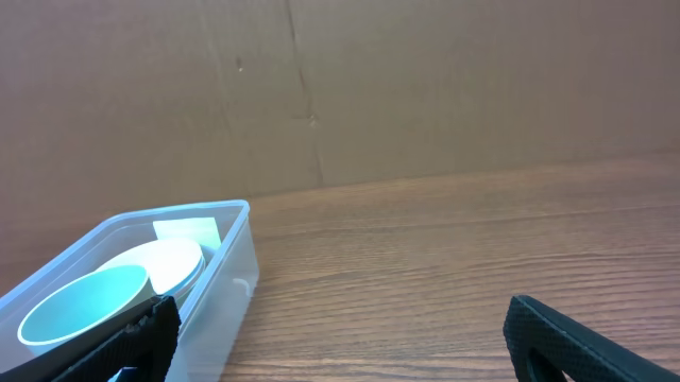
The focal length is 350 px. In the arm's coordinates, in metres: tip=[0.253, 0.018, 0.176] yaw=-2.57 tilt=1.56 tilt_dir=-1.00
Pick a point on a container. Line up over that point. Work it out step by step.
Container: pixel (206, 222)
Spot straight below the gripper: below the picture
Gap right in the picture ≈ -0.180 m
Gap up in the picture ≈ 0.288 m
Picture right, in the arm's axes = (cos(yaw), sin(yaw)) = (cos(-2.57), sin(-2.57)) = (-0.841, -0.541)
Picture up, in the arm's axes = (-sin(yaw), cos(yaw)) = (0.541, -0.841)
Move = gap right · picture right + gap up · picture up = -0.180 · (-0.841, -0.541) + 0.288 · (0.541, -0.841) = (0.307, -0.145) m
New position = tip + move = (0.253, 0.018) + (0.307, -0.145) = (0.560, -0.127) m
Distance to move = √(0.307² + (-0.145)²) = 0.340 m
Lined up to begin with (within 0.02 m)? 0.340 ≥ 0.02, so no
